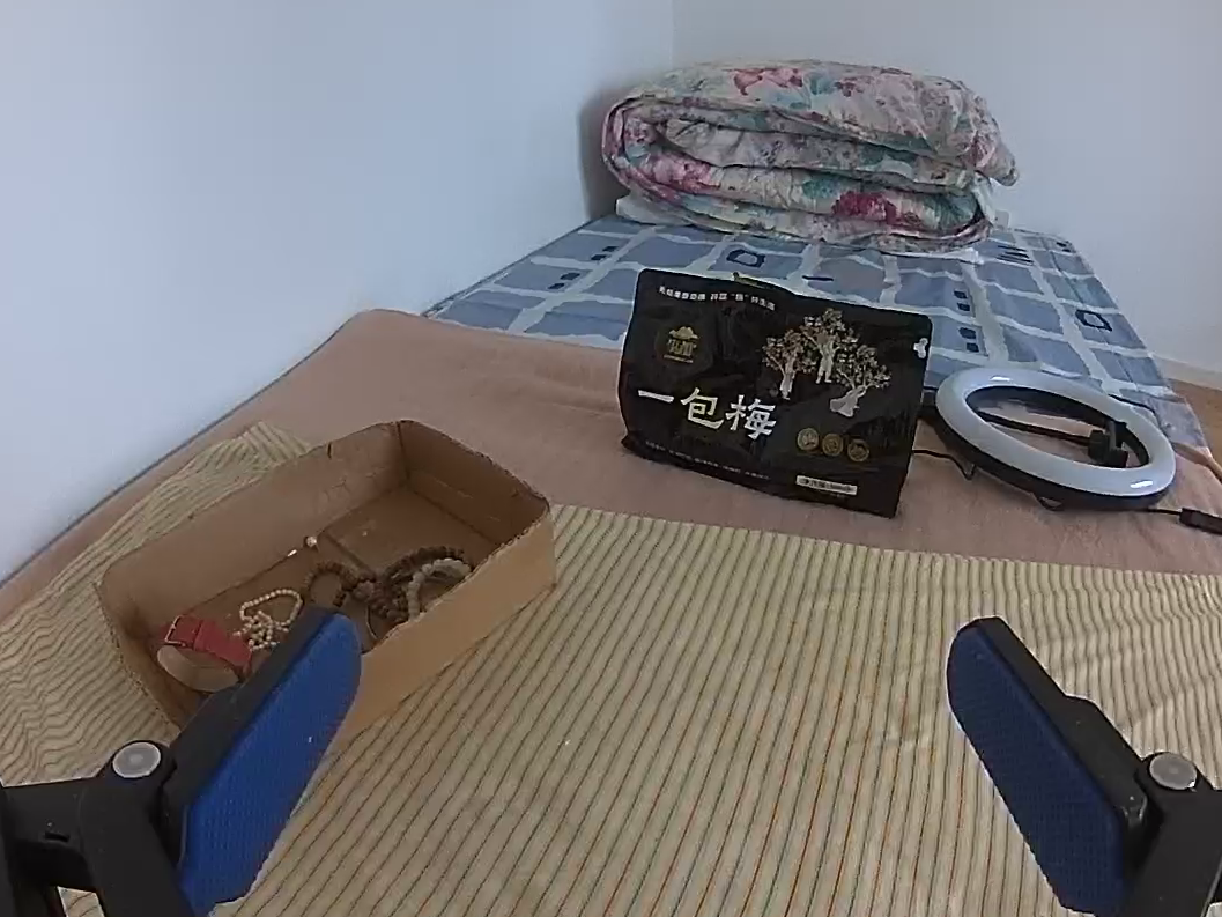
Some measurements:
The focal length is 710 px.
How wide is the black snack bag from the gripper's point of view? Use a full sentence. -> The breadth of the black snack bag is about 151 mm.
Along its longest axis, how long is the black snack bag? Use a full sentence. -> The real-world length of the black snack bag comes to approximately 233 mm.
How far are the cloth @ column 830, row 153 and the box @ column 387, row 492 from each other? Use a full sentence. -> A string stretched from the cloth @ column 830, row 153 to the box @ column 387, row 492 would measure 977 mm.
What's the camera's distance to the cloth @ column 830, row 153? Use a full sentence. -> Along the camera's viewing axis, the cloth @ column 830, row 153 is 1165 mm out.
